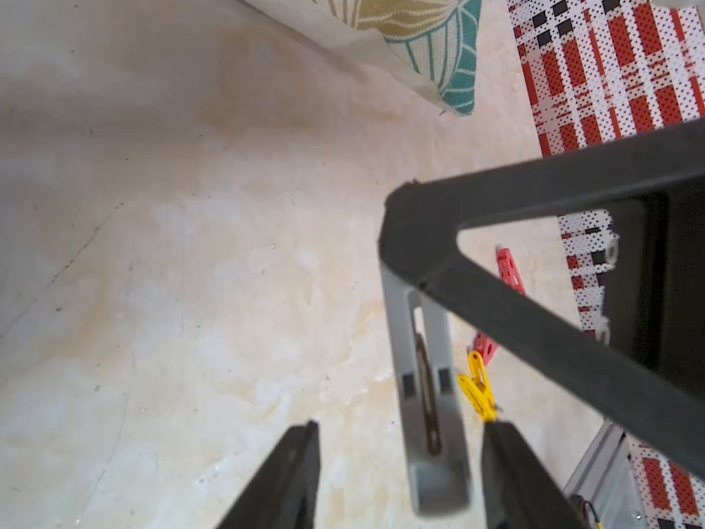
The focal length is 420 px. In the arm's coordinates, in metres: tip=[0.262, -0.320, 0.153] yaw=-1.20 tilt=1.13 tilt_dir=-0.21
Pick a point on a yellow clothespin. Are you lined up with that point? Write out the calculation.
Yellow clothespin: pixel (476, 390)
Where the gripper would land if lowered straight down: (399, 445)
Gap right in the image ≈ 0.245 m
Gap up in the image ≈ 0.013 m
Image right, in the arm's axes = (cos(yaw), sin(yaw)) = (cos(-1.20), sin(-1.20)) = (0.362, -0.932)
Image up, in the arm's axes = (-sin(yaw), cos(yaw)) = (0.932, 0.362)
Move = gap right * image right + gap up * image up = 0.245 * (0.362, -0.932) + 0.013 * (0.932, 0.362) = (0.101, -0.224) m
New position = tip + move = (0.262, -0.320) + (0.101, -0.224) = (0.363, -0.544) m
Length of the move = sqrt(0.101^2 + (-0.224)^2) = 0.246 m
Lined up (within 0.02 m)? 0.246 >= 0.02, so no
